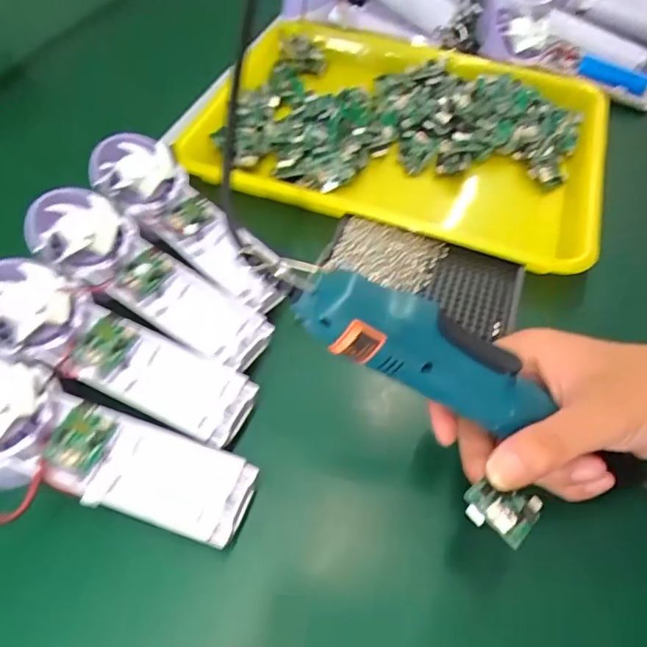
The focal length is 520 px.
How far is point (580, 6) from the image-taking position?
561 millimetres

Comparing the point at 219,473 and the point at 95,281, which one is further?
the point at 95,281

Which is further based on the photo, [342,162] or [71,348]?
[342,162]

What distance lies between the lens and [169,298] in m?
0.345

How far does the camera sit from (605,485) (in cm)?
26.0

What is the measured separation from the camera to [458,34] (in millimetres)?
509

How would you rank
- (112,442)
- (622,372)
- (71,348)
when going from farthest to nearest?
(71,348) → (112,442) → (622,372)

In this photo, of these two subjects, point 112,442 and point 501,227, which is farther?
point 501,227

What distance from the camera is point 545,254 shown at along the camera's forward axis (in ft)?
1.202

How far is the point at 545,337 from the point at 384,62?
16.38 inches

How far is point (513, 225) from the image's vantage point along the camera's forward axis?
38.6cm

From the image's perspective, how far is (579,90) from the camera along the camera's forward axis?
1.578 feet

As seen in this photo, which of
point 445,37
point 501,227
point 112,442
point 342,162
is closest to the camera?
point 112,442

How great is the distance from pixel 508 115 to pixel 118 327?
1.240ft

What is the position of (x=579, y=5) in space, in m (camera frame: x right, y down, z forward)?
(0.276, -0.343, 0.560)

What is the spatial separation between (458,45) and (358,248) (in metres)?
0.291

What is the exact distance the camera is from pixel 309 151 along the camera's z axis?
1.421ft

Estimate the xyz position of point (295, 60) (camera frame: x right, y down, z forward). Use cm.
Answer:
(-2.7, -26.1, 51.7)

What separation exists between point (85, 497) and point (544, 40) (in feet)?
1.811

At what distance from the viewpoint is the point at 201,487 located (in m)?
0.269

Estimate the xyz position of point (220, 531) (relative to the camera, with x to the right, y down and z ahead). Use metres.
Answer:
(-0.051, 0.103, 0.257)

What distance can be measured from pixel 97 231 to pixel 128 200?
42 millimetres

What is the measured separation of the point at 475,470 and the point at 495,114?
34.7 centimetres
